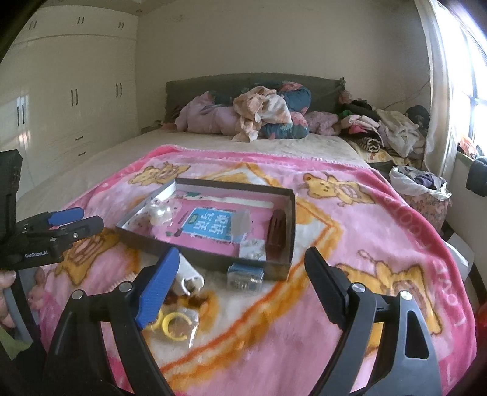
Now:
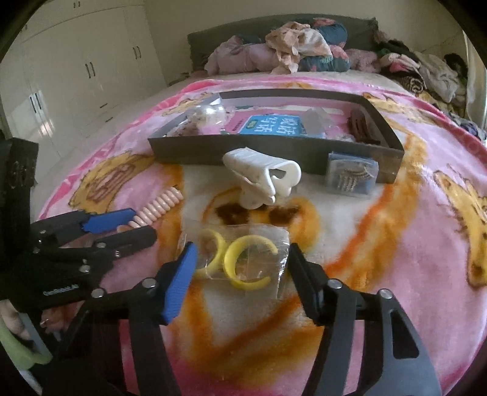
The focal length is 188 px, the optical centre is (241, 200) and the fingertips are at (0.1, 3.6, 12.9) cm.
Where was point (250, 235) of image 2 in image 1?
[176, 312]
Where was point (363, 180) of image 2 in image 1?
[253, 284]
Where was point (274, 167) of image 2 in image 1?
[187, 278]
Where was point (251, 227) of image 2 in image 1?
[178, 307]
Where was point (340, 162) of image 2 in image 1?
[235, 273]
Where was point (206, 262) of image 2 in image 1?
[152, 323]
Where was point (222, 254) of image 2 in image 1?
[161, 320]
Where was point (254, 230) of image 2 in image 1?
[179, 309]
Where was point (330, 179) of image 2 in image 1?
[228, 283]
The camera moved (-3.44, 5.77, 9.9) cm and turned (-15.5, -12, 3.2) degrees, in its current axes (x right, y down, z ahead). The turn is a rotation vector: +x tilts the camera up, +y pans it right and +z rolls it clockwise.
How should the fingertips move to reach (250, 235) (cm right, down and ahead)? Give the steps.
Match in image 1: (176, 312)
Lens distortion: too large to triangulate
Estimated depth ~ 12.1 cm
Right of the camera = (x - centre x) * depth / focal length = (250 - 241) * 12.1 / 188 = 0.6 cm
Down from the camera = (y - centre y) * depth / focal length = (235 - 200) * 12.1 / 188 = 2.3 cm
From the fingertips = (right, down, depth) - fingertips = (0.6, 2.3, 12.1) - (0.1, 3.6, 12.9) = (0.5, -1.3, -0.8) cm
If I closed now, would that point be between the fingertips? maybe
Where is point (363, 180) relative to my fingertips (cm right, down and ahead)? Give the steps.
Match in image 1: (253, 284)
Lens distortion: too large to triangulate
Estimated depth ~ 12.9 cm
Right of the camera ~ 10.0 cm
Down from the camera ~ -1.6 cm
From the fingertips = (right, down, depth) - fingertips = (10.0, -1.6, 12.9) - (0.1, 3.6, 12.9) = (9.9, -5.2, 0.0) cm
If I closed now, would that point be between the fingertips? no
